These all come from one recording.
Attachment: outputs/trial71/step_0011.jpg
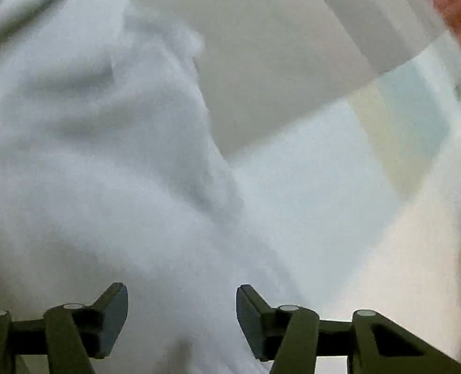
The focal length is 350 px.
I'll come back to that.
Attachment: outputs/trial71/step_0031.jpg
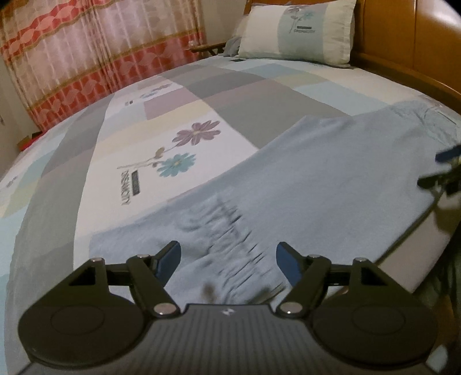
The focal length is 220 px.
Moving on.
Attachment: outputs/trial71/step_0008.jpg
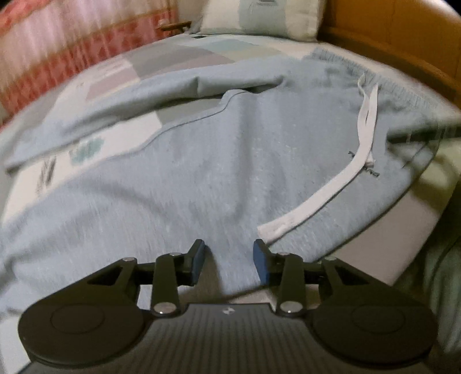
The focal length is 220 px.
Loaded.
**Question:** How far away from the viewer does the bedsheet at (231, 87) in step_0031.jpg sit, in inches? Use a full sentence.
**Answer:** Along the camera's viewing axis, the bedsheet at (231, 87) in step_0031.jpg is 24.9 inches out.

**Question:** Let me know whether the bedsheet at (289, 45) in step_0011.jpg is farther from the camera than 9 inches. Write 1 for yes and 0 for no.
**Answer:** 1

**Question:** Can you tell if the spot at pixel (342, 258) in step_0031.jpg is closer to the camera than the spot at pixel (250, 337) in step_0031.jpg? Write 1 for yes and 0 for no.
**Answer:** 0

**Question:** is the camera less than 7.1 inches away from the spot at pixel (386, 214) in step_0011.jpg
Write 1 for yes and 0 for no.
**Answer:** 0

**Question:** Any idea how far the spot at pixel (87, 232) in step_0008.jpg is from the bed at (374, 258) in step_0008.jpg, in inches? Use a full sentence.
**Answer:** A straight line from the spot at pixel (87, 232) in step_0008.jpg to the bed at (374, 258) in step_0008.jpg would be 11.0 inches long.

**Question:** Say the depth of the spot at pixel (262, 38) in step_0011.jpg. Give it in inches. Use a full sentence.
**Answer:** The camera is separated from the spot at pixel (262, 38) in step_0011.jpg by 13.1 inches.

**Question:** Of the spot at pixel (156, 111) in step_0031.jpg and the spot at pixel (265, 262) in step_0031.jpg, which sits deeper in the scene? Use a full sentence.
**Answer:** Of the spot at pixel (156, 111) in step_0031.jpg and the spot at pixel (265, 262) in step_0031.jpg, the one with the larger depth is the spot at pixel (156, 111) in step_0031.jpg.

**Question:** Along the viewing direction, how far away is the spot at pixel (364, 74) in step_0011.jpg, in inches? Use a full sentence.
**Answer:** From where the picture was taken, the spot at pixel (364, 74) in step_0011.jpg is about 16.1 inches away.

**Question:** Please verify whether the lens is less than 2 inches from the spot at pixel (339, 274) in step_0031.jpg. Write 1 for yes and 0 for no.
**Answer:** 0

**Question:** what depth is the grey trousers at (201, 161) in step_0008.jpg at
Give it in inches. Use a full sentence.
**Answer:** The photo places the grey trousers at (201, 161) in step_0008.jpg at a depth of 9.3 inches.

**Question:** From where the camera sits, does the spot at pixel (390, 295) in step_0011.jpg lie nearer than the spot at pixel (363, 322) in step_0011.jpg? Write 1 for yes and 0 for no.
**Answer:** 0

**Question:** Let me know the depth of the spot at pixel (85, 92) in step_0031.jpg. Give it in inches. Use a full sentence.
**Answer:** Measured from the camera, the spot at pixel (85, 92) in step_0031.jpg is 68.3 inches away.

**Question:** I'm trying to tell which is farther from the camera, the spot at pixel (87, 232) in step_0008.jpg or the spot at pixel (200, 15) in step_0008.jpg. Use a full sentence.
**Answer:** Of the two, the spot at pixel (87, 232) in step_0008.jpg and the spot at pixel (200, 15) in step_0008.jpg, the farther is the spot at pixel (200, 15) in step_0008.jpg.

